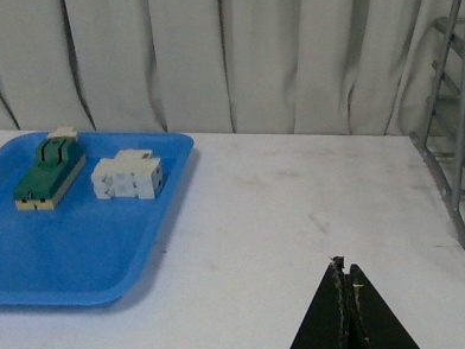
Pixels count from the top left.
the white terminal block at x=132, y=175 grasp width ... 84 millimetres.
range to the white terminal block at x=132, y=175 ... 572 millimetres.
